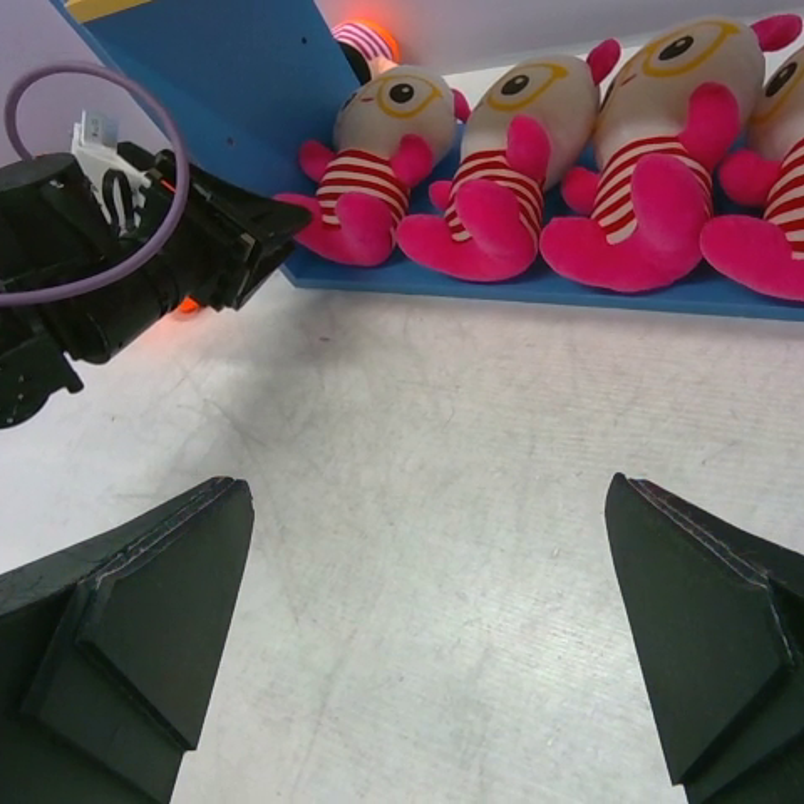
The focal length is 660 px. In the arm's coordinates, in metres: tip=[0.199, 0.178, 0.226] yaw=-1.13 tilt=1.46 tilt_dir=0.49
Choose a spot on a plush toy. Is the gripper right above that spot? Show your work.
Plush toy: at (679, 101)
Where the gripper would land: (622, 674)
Gap right in the picture ~ 0.101 m
Gap up in the picture ~ 0.303 m
Picture right, in the arm's axes = (cos(yaw), sin(yaw)) = (cos(-1.13), sin(-1.13)) = (0.427, -0.904)
Picture up, in the arm's axes = (-sin(yaw), cos(yaw)) = (0.904, 0.427)
Move = gap right * picture right + gap up * picture up = 0.101 * (0.427, -0.904) + 0.303 * (0.904, 0.427) = (0.317, 0.038) m
New position = tip + move = (0.199, 0.178) + (0.317, 0.038) = (0.516, 0.216) m
Distance to move = sqrt(0.317**2 + 0.038**2) = 0.319 m
Lined up (within 0.02 m)? 0.319 >= 0.02, so no
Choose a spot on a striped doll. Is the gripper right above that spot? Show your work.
Striped doll: at (530, 124)
Where the gripper would land: (622, 674)
Gap right in the picture ~ 0.011 m (as if seen from straight overhead; perspective puts the point's pixel left of the landing spot)
Gap up in the picture ~ 0.320 m
Picture right, in the arm's axes = (cos(yaw), sin(yaw)) = (cos(-1.13), sin(-1.13)) = (0.427, -0.904)
Picture up, in the arm's axes = (-sin(yaw), cos(yaw)) = (0.904, 0.427)
Move = gap right * picture right + gap up * picture up = 0.011 * (0.427, -0.904) + 0.320 * (0.904, 0.427) = (0.294, 0.127) m
New position = tip + move = (0.199, 0.178) + (0.294, 0.127) = (0.493, 0.305) m
Distance to move = sqrt(0.294**2 + 0.127**2) = 0.320 m
Lined up (within 0.02 m)? 0.320 >= 0.02, so no
